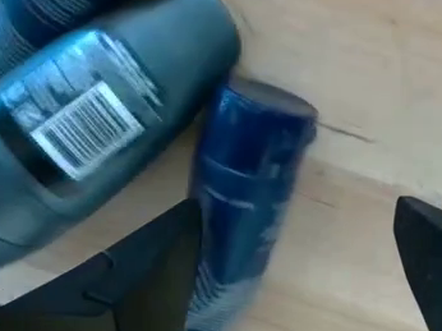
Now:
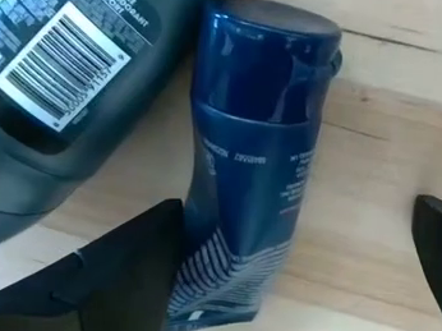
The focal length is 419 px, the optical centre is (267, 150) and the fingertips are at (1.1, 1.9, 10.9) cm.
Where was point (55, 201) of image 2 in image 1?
[50, 238]
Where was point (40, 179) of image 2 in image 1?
[45, 217]
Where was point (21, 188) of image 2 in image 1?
[28, 222]
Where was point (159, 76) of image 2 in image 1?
[159, 144]
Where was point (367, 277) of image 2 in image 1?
[318, 324]
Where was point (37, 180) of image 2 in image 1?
[42, 218]
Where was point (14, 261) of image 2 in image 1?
out of view
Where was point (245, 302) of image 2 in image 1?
out of view
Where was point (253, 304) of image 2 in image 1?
out of view
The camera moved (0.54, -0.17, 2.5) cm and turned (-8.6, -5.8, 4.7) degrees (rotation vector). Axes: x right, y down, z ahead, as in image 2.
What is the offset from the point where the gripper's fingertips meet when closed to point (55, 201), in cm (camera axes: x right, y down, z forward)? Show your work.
Same point in image 1: (50, 238)
Lens distortion: small
Without the rotation = (50, 238) rotated by (8.6, 5.8, -4.7) degrees = (110, 186)
Parallax in x = 110 − 55 = 55 px
Pixels from centre = 110 − 267 = -157 px
Depth = (focal length × move right − pixels from centre × move ahead) ÷ parallax = (419 × 0.54 − (-157) × 2.5) ÷ 55 = (226.26 − (-392.5)) ÷ 55 = 618.76 ÷ 55 = 11.3 cm
Right of the camera = (x − centre x) × depth ÷ focal length = (55 − 267) × 11.3 ÷ 419 = -5.7 cm
Down from the camera = (y − centre y) × depth ÷ focal length = (201 − 150) × 11.3 ÷ 419 = 1.4 cm
From the fingertips = (right, down, depth) − fingertips = (-5.7, 1.4, 11.3) − (1.1, 1.9, 10.9) = (-6.8, -0.5, 0.4) cm
If I closed now, would that point be between the fingertips? no
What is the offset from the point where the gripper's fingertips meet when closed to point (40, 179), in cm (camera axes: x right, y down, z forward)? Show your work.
Same point in image 1: (45, 217)
Lens distortion: small
Without the rotation = (45, 217) rotated by (8.6, 5.8, -4.7) degrees = (103, 167)
Parallax in x = 103 − 40 = 63 px
Pixels from centre = 103 − 267 = -164 px
Depth = (focal length × move right − pixels from centre × move ahead) ÷ parallax = (419 × 0.54 − (-164) × 2.5) ÷ 63 = (226.26 − (-410)) ÷ 63 = 636.26 ÷ 63 = 10.1 cm
Right of the camera = (x − centre x) × depth ÷ focal length = (40 − 267) × 10.1 ÷ 419 = -5.5 cm
Down from the camera = (y − centre y) × depth ÷ focal length = (179 − 150) × 10.1 ÷ 419 = 0.7 cm
From the fingertips = (right, down, depth) − fingertips = (-5.5, 0.7, 10.1) − (1.1, 1.9, 10.9) = (-6.6, -1.2, -0.8) cm
If I closed now, would that point be between the fingertips? no
